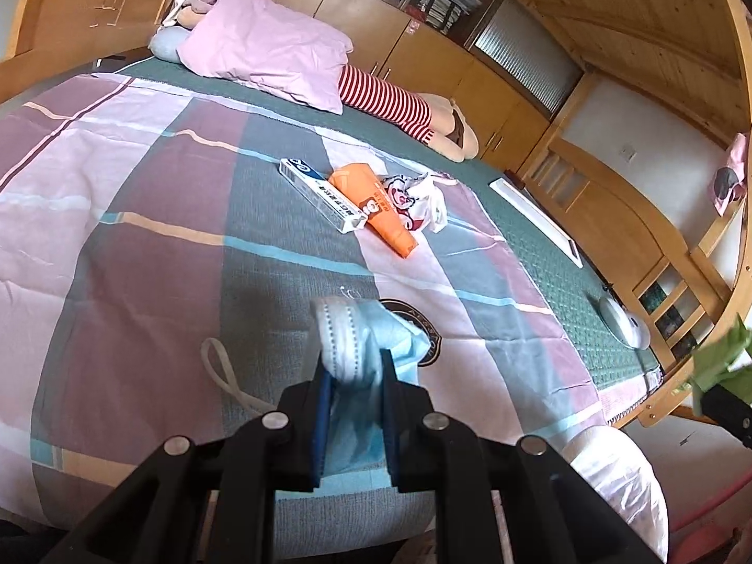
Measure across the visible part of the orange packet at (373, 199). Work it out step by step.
Actual size ~ 13.9 cm
Edges: (343, 166), (416, 246)
Size in pixels = sqrt((416 - 343)**2 + (246 - 166)**2) = 108 px
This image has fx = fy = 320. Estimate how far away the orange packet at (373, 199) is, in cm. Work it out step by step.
Depth = focal length * actual size / size in pixels = 320 * 13.9 / 108 = 41.2 cm
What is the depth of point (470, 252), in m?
0.52
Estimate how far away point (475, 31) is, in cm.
115.6
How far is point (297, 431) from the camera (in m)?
0.07
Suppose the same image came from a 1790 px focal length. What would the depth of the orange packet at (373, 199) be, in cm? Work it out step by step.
Depth = focal length * actual size / size in pixels = 1790 * 13.9 / 108 = 230.4 cm
